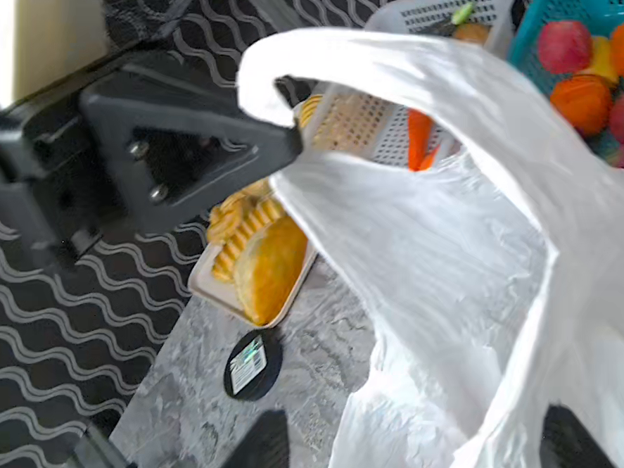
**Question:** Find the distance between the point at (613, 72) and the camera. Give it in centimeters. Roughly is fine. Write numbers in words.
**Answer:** Forty-five centimetres.

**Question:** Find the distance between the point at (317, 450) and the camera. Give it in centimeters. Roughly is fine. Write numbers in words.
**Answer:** Fifty-five centimetres.

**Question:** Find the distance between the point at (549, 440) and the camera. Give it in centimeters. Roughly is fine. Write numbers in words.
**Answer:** Nine centimetres.

